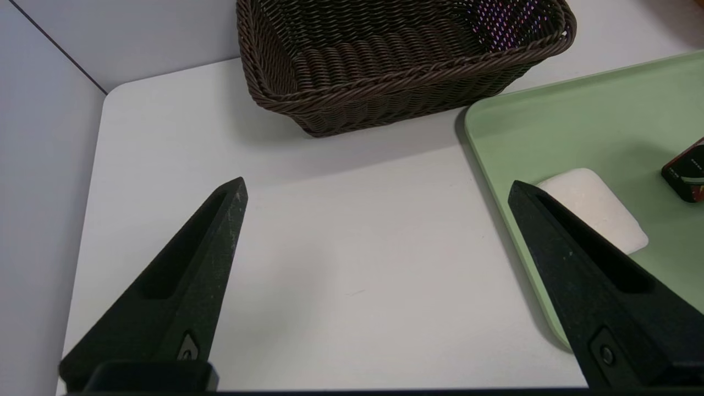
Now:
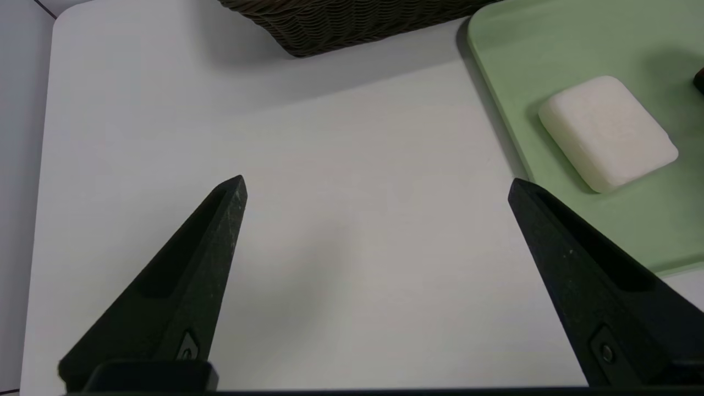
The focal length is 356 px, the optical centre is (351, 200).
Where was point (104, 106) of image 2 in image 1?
[142, 174]
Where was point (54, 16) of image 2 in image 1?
[105, 93]
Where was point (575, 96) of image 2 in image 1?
[557, 185]
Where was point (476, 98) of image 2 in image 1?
[472, 180]
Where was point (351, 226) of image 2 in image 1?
[360, 294]
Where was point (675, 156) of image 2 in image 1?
[646, 243]
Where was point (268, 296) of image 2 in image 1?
[283, 358]
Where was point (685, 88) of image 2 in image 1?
[652, 179]
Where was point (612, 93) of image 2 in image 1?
[589, 184]
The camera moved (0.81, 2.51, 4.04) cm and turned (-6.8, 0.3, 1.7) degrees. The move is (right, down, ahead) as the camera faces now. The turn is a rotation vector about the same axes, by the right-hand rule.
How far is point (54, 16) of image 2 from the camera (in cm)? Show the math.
In image 1: (105, 93)
Lens distortion: small
With the camera's turn undone = (105, 93) rotated by (6.8, -0.3, -1.7) degrees = (88, 52)
Shift in y = 52 - 16 = 36 px
Pixels from centre = 52 - 200 = -148 px
Depth = (focal length × move down - pixels from centre × move ahead) / shift = (356 × 2.51 - (-148) × 4.04) / 36 = (893.56 - (-597.92)) / 36 = 1491.48 / 36 = 41.4 cm
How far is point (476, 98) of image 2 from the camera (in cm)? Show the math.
In image 1: (472, 180)
Lens distortion: small
With the camera's turn undone = (472, 180) rotated by (6.8, -0.3, -1.7) degrees = (470, 134)
Shift in y = 134 - 98 = 36 px
Pixels from centre = 134 - 200 = -66 px
Depth = (focal length × move down - pixels from centre × move ahead) / shift = (356 × 2.51 - (-66) × 4.04) / 36 = (893.56 - (-266.64)) / 36 = 1160.2 / 36 = 32.2 cm
